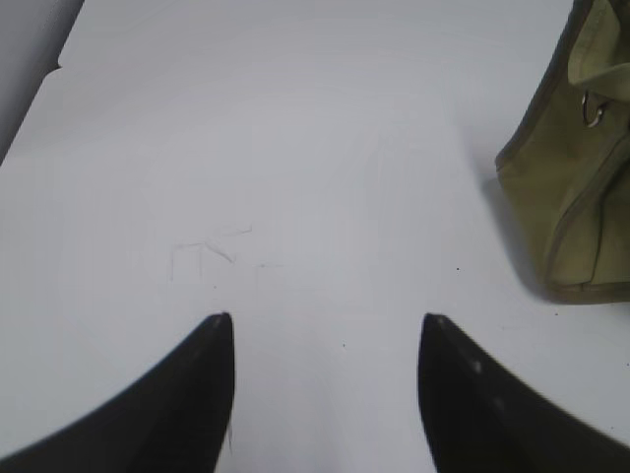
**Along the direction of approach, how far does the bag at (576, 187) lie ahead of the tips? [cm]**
Looks like 14.9 cm.

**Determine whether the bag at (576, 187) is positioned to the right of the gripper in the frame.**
yes

